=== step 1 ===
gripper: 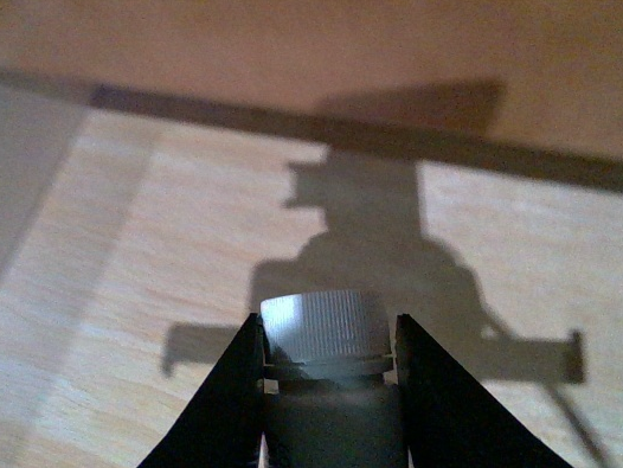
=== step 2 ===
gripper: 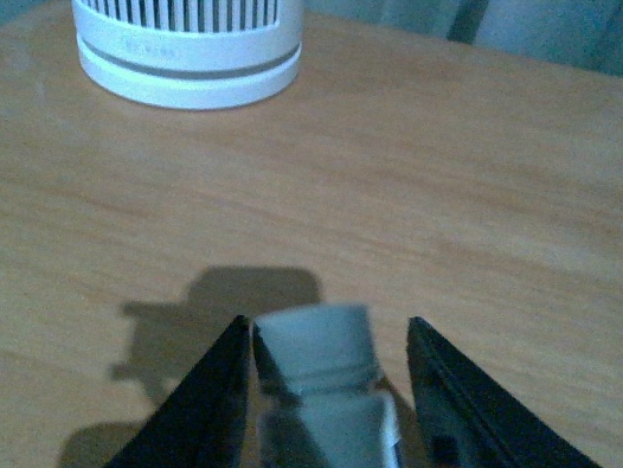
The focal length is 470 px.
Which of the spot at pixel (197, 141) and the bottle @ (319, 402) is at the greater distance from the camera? the spot at pixel (197, 141)
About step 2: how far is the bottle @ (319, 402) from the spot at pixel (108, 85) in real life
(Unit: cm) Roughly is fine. about 24 centimeters
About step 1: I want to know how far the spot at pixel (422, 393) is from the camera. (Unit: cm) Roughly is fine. about 8 centimeters
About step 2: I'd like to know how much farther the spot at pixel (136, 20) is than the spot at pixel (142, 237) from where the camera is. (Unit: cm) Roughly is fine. about 5 centimeters
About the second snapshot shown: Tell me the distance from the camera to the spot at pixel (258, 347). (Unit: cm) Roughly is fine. about 9 centimeters
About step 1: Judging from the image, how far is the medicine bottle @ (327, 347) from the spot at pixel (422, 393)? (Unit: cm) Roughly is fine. about 2 centimeters
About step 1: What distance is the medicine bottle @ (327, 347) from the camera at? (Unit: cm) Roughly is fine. about 9 centimeters
